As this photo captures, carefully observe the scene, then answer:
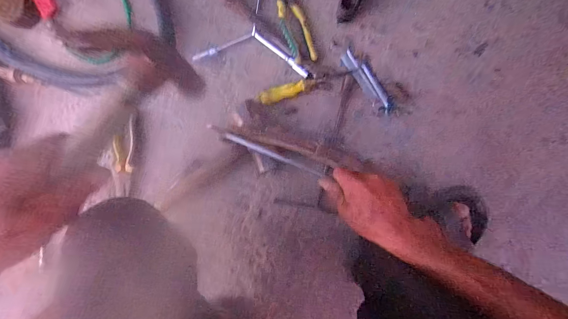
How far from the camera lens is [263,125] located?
0.542m

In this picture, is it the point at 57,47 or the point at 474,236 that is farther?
the point at 57,47

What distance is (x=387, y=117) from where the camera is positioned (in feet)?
1.810

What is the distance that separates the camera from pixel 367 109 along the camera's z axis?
0.557 meters

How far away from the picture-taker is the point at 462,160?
1.810 ft

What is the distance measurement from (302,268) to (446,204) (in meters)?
0.321

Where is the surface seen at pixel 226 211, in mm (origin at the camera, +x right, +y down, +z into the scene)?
(-127, 115, 605)

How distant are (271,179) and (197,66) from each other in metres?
0.276

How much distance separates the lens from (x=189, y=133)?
0.583m

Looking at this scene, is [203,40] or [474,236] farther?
[203,40]

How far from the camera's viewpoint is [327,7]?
0.539 m

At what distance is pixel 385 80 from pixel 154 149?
504 millimetres

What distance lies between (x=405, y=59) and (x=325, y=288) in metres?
0.509

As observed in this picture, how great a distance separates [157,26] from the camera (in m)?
0.568

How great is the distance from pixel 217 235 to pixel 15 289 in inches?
13.31

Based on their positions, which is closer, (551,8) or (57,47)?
(551,8)

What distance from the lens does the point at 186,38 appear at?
569mm

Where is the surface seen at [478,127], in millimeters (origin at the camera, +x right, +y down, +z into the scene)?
(391, -64, 552)

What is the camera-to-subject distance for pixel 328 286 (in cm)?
60.2

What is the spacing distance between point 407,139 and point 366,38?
218 mm

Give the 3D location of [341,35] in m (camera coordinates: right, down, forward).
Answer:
(0.114, -0.247, 0.545)
